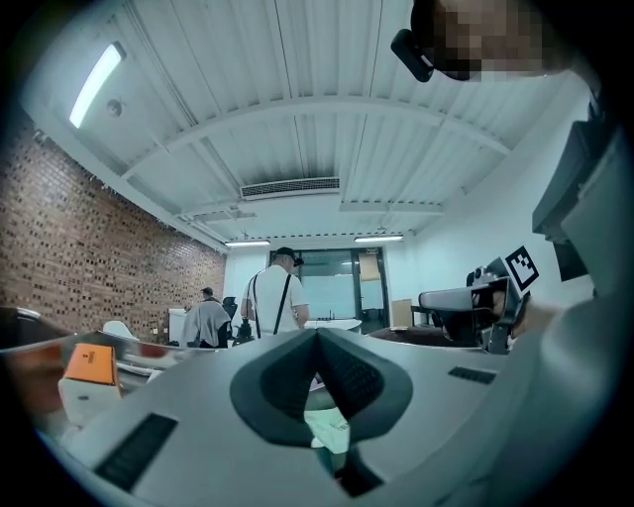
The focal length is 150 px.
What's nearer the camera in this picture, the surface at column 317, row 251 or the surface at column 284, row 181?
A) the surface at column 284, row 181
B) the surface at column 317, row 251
A
